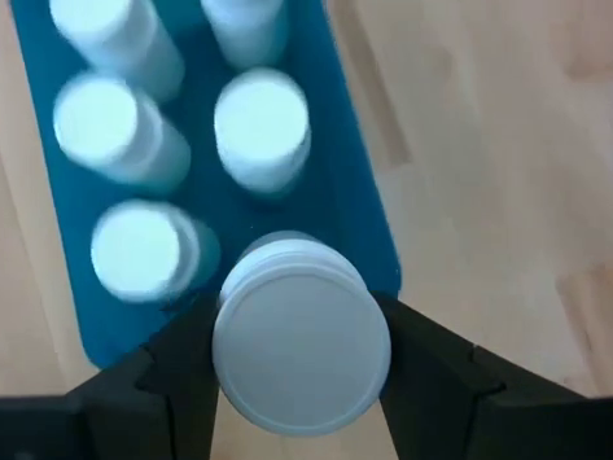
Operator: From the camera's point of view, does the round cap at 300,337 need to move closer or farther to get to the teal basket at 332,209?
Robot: farther
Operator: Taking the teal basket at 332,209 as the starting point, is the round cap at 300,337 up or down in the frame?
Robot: down
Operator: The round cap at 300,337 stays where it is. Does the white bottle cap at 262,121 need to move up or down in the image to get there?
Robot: down
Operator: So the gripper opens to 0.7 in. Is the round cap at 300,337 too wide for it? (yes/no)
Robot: Yes.
